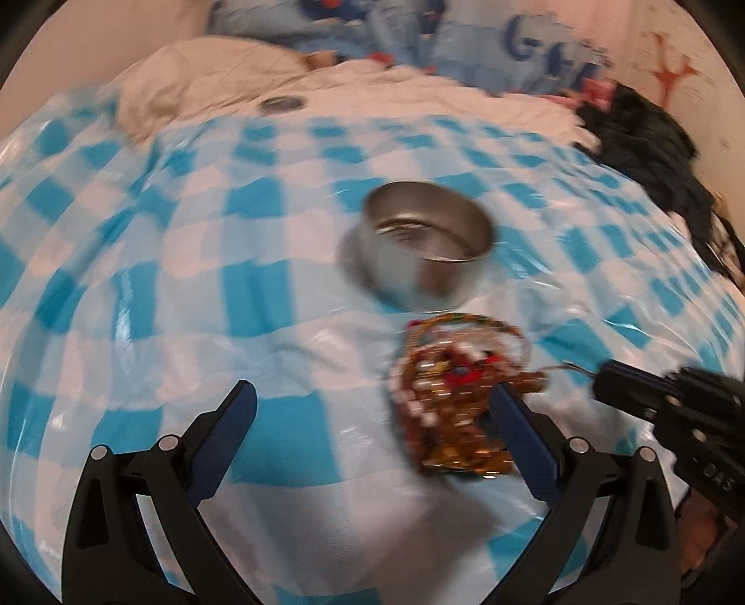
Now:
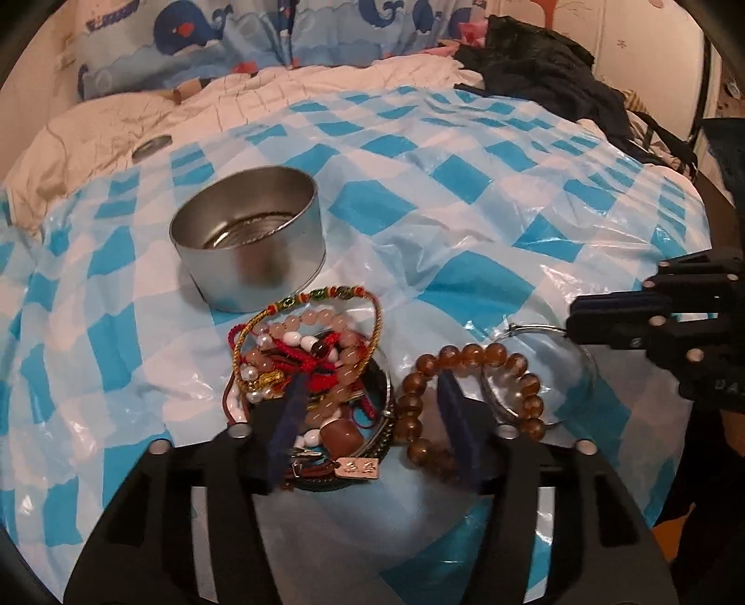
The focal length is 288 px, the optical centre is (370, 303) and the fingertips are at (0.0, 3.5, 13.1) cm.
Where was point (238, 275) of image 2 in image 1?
[415, 279]
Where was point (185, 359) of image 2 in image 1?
[348, 334]
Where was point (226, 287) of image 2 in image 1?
[400, 285]
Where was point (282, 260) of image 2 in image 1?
[454, 282]
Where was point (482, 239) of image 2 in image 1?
[586, 311]
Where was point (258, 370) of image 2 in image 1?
[434, 365]
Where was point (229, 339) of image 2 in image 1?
[404, 331]
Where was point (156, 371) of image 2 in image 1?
[313, 336]
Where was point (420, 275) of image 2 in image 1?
[542, 326]
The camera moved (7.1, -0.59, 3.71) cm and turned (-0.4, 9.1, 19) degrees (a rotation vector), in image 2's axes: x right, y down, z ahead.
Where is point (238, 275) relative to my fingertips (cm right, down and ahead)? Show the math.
In image 1: (415, 279)
Lens distortion: too large to triangulate
Estimated depth ≈ 14.2 cm
Right of the camera ≈ -7.1 cm
Down from the camera ≈ -1.5 cm
Offset = (right, down, depth) - fingertips = (-7.1, -1.5, 14.2) - (0.0, 3.5, 13.1) = (-7.1, -5.0, 1.1) cm
Is that point where the fingertips would close? no
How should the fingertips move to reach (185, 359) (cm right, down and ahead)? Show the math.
In image 1: (348, 334)
Lens distortion: too large to triangulate
Estimated depth ≈ 13.7 cm
Right of the camera ≈ -10.6 cm
Down from the camera ≈ 3.2 cm
Offset = (right, down, depth) - fingertips = (-10.6, 3.2, 13.7) - (0.0, 3.5, 13.1) = (-10.6, -0.3, 0.6) cm
Is that point where the fingertips would close? no
